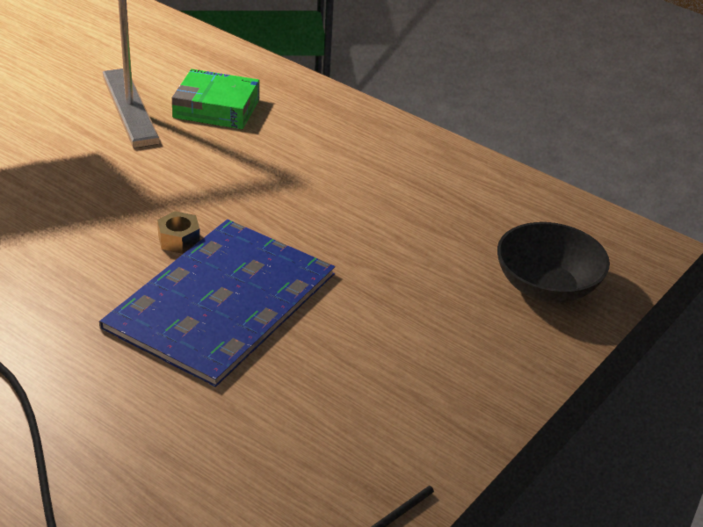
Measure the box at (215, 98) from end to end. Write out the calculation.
Actual span ≈ 9.2 cm
Endpoints: (176, 92), (256, 105)
Span in the image = sqrt((256 - 176)^2 + (105 - 92)^2) = 81 px
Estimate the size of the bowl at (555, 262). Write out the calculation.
Actual span ≈ 10.8 cm
Endpoints: (499, 262), (609, 262)
Span in the image = 609 - 499 = 110 px
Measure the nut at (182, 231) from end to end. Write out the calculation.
Actual span ≈ 3.9 cm
Endpoints: (158, 234), (198, 230)
Span in the image = sqrt((198 - 158)^2 + (234 - 230)^2) = 40 px
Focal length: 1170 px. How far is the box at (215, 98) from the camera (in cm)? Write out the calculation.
Depth = focal length * actual span / span in the image = 1170 * 9.2 / 81 = 132.9 cm
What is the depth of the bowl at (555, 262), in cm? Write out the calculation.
Depth = focal length * actual span / span in the image = 1170 * 10.8 / 110 = 114.9 cm
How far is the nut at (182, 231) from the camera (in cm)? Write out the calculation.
Depth = focal length * actual span / span in the image = 1170 * 3.9 / 40 = 114.1 cm
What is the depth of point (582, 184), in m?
2.826
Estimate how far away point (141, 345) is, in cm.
104.4
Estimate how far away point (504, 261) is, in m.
1.140
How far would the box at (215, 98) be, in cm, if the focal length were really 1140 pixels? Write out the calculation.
Depth = focal length * actual span / span in the image = 1140 * 9.2 / 81 = 129.5 cm
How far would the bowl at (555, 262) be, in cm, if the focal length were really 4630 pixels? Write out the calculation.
Depth = focal length * actual span / span in the image = 4630 * 10.8 / 110 = 454.6 cm
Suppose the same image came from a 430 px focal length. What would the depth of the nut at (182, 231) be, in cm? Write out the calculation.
Depth = focal length * actual span / span in the image = 430 * 3.9 / 40 = 41.9 cm
